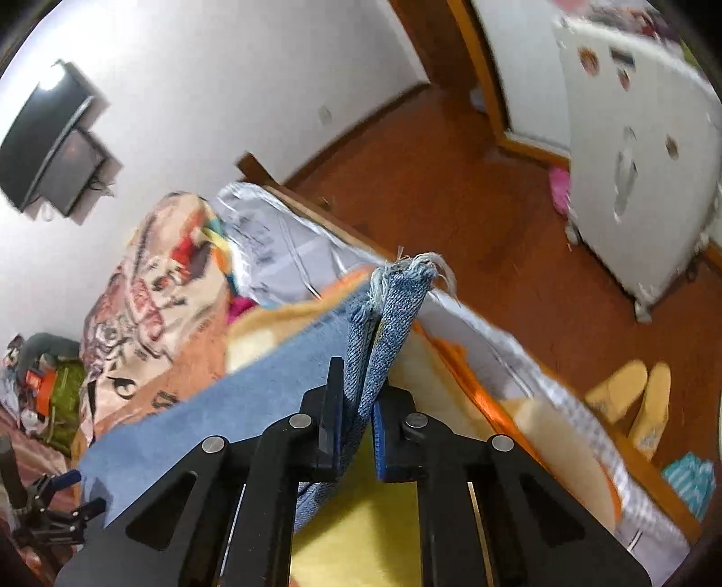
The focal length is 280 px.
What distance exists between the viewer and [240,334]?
0.261 metres

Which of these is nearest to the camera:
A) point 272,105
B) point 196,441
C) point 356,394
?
point 356,394

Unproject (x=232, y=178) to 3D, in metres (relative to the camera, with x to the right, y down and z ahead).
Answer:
(-0.668, -0.672, 1.338)

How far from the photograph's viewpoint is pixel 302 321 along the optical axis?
0.249 meters

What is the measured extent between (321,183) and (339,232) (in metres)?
1.072

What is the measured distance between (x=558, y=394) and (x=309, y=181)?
1583 millimetres

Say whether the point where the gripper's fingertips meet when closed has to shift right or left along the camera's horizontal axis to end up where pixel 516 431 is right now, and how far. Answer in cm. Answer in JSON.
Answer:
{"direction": "right", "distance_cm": 8.3}

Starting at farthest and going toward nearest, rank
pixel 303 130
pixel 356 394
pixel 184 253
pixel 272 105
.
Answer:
1. pixel 303 130
2. pixel 272 105
3. pixel 184 253
4. pixel 356 394

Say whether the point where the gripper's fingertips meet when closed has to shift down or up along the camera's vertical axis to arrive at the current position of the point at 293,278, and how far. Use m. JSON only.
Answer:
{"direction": "up", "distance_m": 0.061}

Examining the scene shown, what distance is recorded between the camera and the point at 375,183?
1191 millimetres

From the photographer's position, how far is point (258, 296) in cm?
33.4

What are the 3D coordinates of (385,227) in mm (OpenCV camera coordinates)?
(123, -270, 1021)

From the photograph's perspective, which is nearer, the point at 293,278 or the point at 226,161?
the point at 293,278

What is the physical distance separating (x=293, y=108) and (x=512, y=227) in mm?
1319

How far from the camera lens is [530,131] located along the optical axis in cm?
74.3

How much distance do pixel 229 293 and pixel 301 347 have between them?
20.2 centimetres

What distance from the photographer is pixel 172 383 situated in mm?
308

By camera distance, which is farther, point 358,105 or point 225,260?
point 358,105

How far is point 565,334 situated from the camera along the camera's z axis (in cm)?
54.4

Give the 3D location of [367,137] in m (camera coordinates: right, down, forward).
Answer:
(0.088, -0.969, 1.474)

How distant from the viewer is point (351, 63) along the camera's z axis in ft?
4.186

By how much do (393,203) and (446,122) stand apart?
66.5cm

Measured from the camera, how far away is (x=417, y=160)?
3.738ft

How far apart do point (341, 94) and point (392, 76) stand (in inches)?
17.40

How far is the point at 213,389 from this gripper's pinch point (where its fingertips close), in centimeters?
13.6

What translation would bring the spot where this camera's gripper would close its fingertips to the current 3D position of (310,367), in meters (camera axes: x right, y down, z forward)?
(-0.029, 0.009, 0.053)
